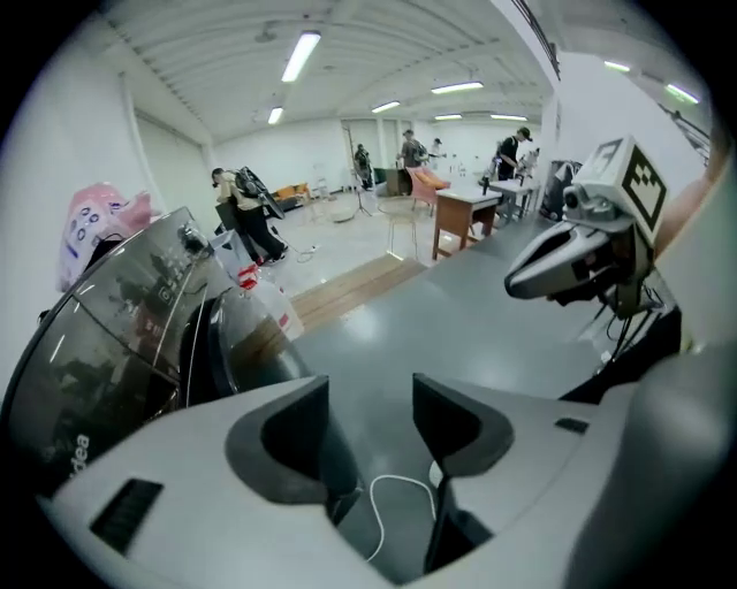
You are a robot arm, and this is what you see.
Input: Would you say the spot at pixel (319, 425) or the spot at pixel (264, 269) is farther from the camera? Format: JSON
Output: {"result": "spot at pixel (264, 269)"}
Input: Would you say the spot at pixel (288, 289) or the spot at pixel (340, 399) is farther from the camera? Format: JSON
Output: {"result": "spot at pixel (288, 289)"}
Input: Would you say the spot at pixel (386, 305) or the spot at pixel (342, 303) is farther from the camera? Format: JSON
Output: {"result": "spot at pixel (342, 303)"}
Input: what's the real distance the spot at pixel (288, 289) to the spot at pixel (342, 303)
Give it in m. Format: JSON
Output: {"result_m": 0.84}
Input: Measure the spot at pixel (347, 182) to the spot at pixel (386, 305), straight line. Give it in m. Format: JSON
Output: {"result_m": 5.85}
Input: What's the spatial distance between the spot at pixel (319, 425) and the spot at pixel (264, 269), in m? Format: JSON
Output: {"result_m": 1.49}
